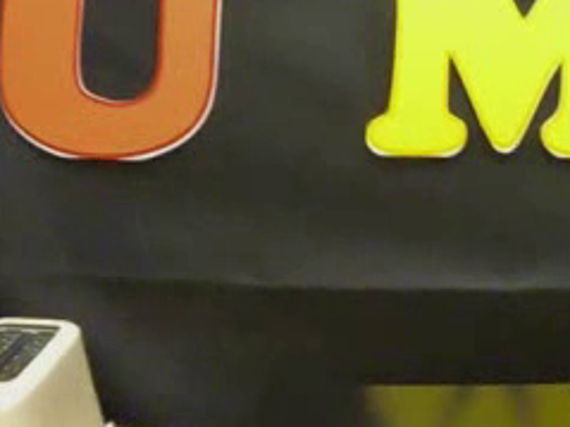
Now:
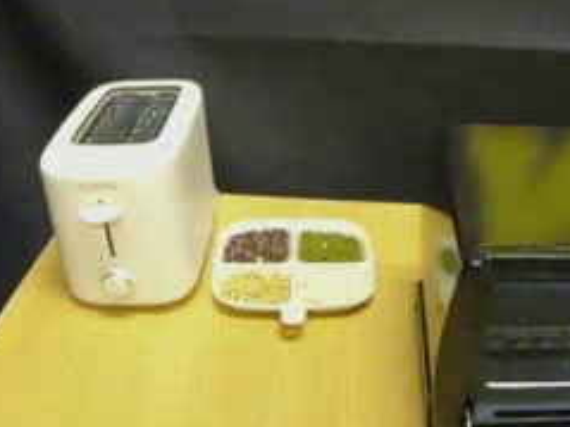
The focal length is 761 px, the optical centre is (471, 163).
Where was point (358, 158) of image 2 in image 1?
[255, 400]
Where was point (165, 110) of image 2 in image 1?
[38, 349]
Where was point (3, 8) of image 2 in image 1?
out of view
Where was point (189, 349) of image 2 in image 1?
out of view
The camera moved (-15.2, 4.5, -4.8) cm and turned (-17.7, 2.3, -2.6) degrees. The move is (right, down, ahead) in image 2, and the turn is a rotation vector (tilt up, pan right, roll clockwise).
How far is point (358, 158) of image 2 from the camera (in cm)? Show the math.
Match in image 1: (255, 400)
Lens distortion: too large to triangulate
Depth by eye: about 89.7 cm
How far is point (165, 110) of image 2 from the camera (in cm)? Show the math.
Match in image 1: (38, 349)
Lens distortion: too large to triangulate
Depth by eye: about 65.4 cm
